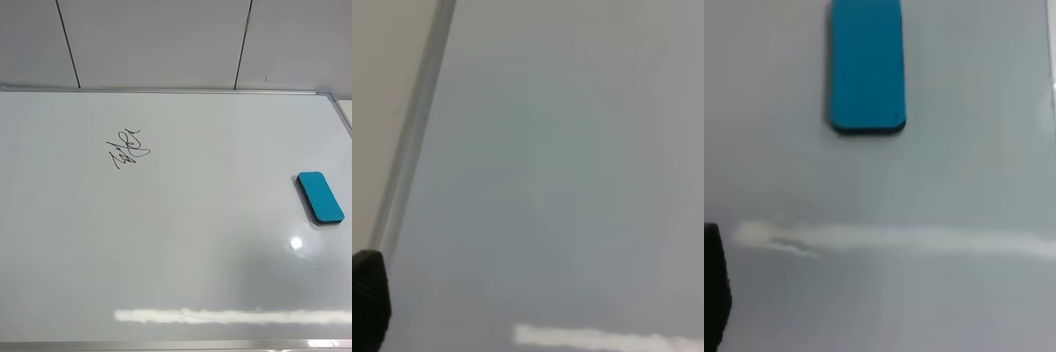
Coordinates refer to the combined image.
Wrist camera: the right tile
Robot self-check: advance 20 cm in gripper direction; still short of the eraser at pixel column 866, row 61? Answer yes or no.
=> yes
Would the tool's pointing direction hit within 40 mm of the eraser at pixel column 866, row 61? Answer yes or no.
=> no
